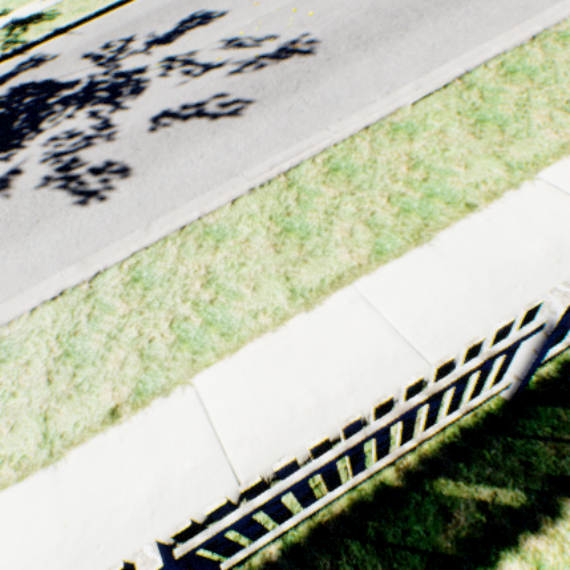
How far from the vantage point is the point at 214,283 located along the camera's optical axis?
14.6 feet

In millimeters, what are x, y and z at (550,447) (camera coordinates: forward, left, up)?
(3098, -1868, -1156)

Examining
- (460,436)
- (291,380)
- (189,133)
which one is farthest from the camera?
(189,133)

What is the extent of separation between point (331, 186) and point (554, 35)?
3.85 metres

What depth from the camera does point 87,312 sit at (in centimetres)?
453

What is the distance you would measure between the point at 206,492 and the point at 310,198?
3.29m

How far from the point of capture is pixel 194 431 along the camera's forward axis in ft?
11.5

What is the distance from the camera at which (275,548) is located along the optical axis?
2961 millimetres

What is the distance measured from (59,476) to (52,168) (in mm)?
5166

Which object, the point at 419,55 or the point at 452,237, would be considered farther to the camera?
the point at 419,55

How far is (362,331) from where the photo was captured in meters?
3.82

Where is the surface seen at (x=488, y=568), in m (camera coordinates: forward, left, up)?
(2.72, -1.28, -1.81)

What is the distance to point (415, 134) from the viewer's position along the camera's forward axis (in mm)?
5342

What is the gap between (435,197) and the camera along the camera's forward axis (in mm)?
4646

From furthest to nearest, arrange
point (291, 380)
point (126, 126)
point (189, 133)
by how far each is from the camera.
point (126, 126) > point (189, 133) > point (291, 380)

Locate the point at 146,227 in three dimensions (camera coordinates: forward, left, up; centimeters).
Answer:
(541, 180, 73)

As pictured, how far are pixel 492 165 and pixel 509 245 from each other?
1.14 metres

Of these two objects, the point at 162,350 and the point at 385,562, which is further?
the point at 162,350

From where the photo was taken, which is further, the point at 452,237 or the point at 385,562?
the point at 452,237

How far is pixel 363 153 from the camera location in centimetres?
531

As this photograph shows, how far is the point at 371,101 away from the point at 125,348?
15.4 ft

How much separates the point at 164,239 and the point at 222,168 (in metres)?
1.48

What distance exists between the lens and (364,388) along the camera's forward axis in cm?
349
